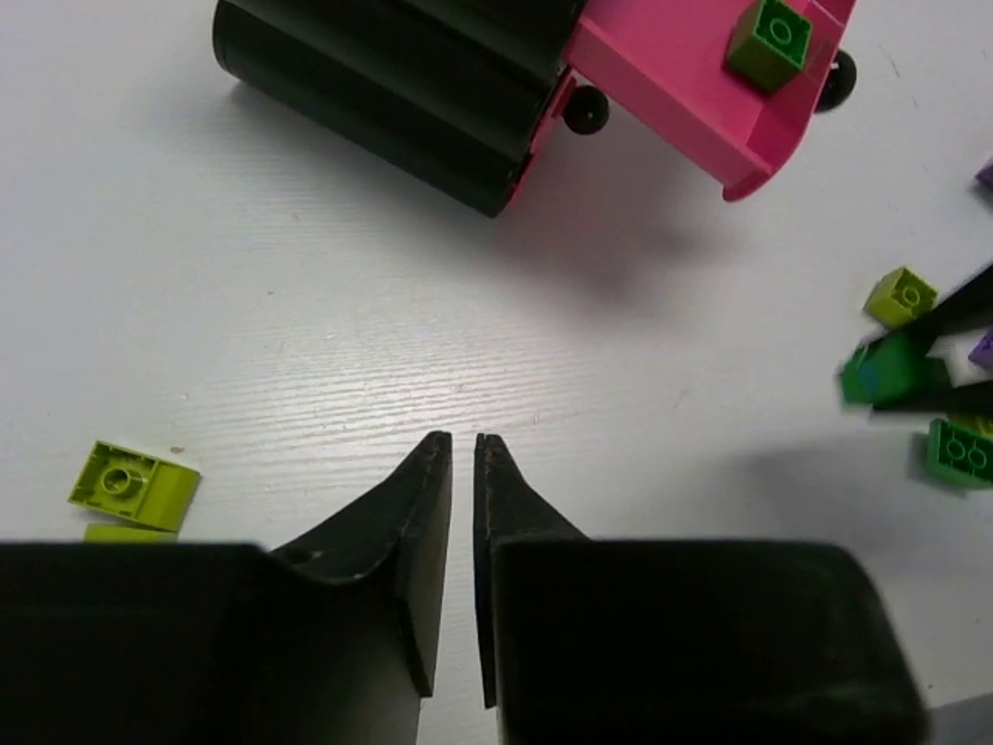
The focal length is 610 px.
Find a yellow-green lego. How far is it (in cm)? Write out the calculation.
Position in the image: (902, 295)
Edge pixels: (883, 324), (918, 277)
Size in the image = sqrt((918 - 883)^2 + (324 - 277)^2) = 59 px
Actual size: about 4.0 cm
Depth = focal length * actual size / size in the image = 610 * 4.0 / 59 = 41.4 cm
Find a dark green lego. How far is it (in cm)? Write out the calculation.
Position in the image: (959, 453)
Edge pixels: (957, 485), (964, 428)
Size in the image = sqrt((964 - 957)^2 + (485 - 428)^2) = 57 px
Actual size: about 3.8 cm
Depth = focal length * actual size / size in the image = 610 * 3.8 / 57 = 40.7 cm
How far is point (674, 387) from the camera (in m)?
0.389
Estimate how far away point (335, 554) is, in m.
0.075
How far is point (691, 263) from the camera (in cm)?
41.7
